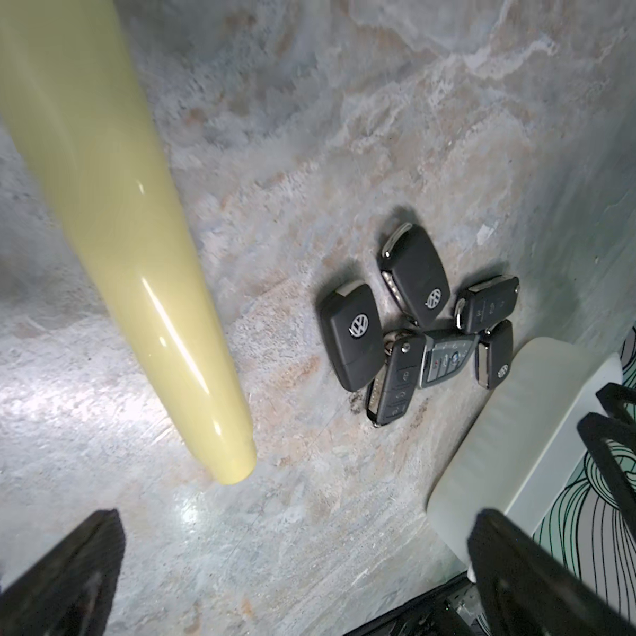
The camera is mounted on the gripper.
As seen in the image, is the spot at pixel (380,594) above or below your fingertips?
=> Below.
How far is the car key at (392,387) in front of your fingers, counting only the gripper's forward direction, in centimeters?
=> About 12.7 cm.
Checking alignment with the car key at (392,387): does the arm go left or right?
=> Right.
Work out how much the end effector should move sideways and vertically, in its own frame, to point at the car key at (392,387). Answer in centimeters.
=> Right by 6.5 cm / down by 5.2 cm.
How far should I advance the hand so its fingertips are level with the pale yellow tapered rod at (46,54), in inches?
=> About 1.3 in.
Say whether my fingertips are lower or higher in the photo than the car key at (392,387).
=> Lower.
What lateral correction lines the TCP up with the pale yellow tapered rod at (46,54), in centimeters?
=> Left by 5.4 cm.
